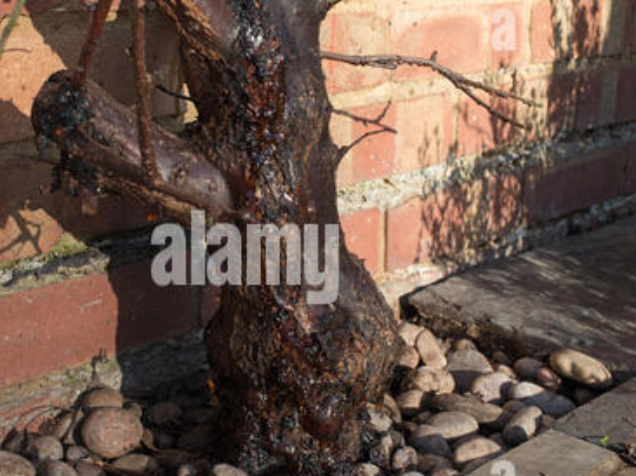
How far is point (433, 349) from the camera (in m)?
0.992
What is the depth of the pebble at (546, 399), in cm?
91.2
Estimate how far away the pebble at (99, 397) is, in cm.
85.7
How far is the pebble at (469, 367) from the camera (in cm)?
97.4
